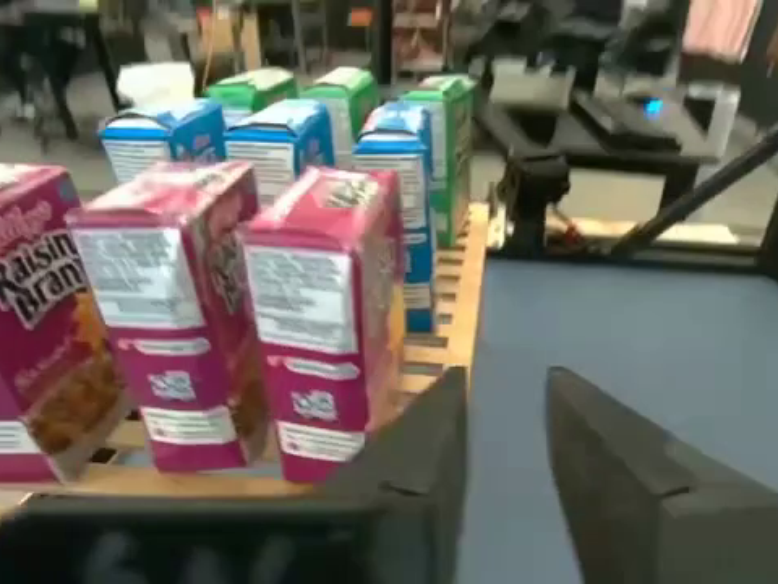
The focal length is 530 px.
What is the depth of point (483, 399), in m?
0.524
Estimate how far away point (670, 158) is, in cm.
106.3
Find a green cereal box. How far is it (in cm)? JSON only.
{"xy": [443, 94], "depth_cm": 37.6}
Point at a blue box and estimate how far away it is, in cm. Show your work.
Pixel: (154, 135)
Endpoints: (107, 150), (222, 124)
Apparent span = sqrt((222 - 107)**2 + (150 - 124)**2) = 118 px
Real span ~ 6.7 cm
Distance = focal length * real span / apparent span = 530 * 6.7 / 118 = 30.1 cm
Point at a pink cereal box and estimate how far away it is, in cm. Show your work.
Pixel: (31, 404)
Endpoints: (33, 166), (33, 480)
Apparent span = 480 - 166 = 314 px
Real span ~ 13.1 cm
Distance = focal length * real span / apparent span = 530 * 13.1 / 314 = 22.1 cm
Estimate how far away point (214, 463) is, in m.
0.223
